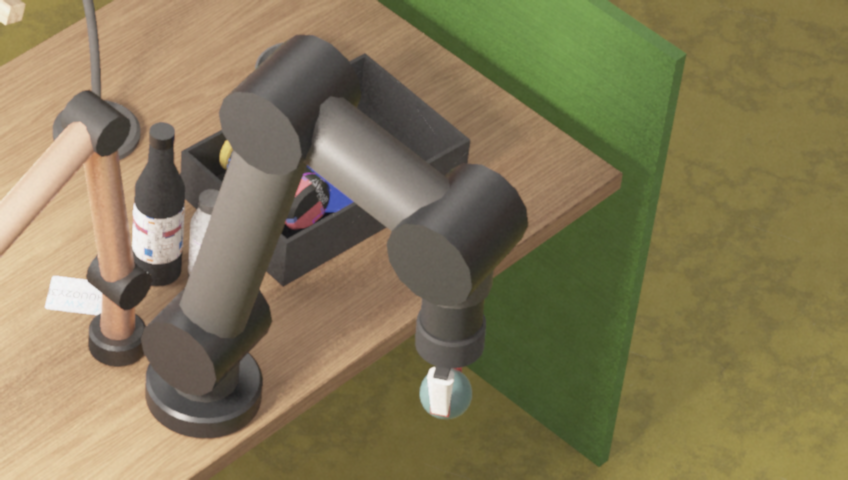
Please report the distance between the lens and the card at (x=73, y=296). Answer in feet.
12.8 ft
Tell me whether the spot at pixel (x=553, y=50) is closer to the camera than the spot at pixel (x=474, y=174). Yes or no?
no
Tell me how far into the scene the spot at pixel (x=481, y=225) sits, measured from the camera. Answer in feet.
10.9 ft
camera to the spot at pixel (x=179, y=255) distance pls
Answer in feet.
12.8 ft
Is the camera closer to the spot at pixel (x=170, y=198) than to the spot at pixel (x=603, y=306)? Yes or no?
yes
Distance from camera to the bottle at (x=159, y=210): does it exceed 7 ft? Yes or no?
yes
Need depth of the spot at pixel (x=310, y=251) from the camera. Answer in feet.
12.9 ft
